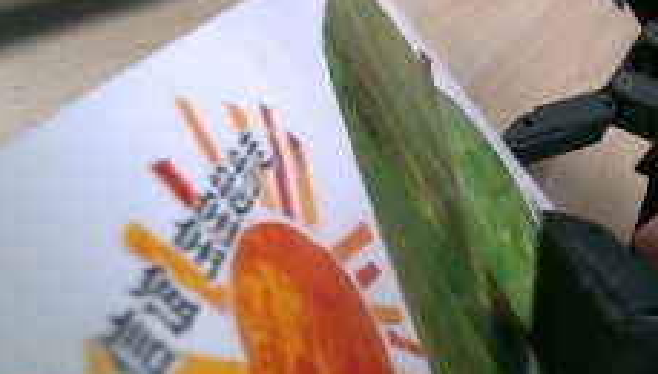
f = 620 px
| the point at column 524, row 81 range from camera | 25.7cm |
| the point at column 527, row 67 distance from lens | 26.4cm |
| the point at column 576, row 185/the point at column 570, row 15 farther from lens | the point at column 570, row 15 |
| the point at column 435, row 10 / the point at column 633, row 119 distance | 7.9cm |
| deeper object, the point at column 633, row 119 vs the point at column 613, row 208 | the point at column 613, row 208 |
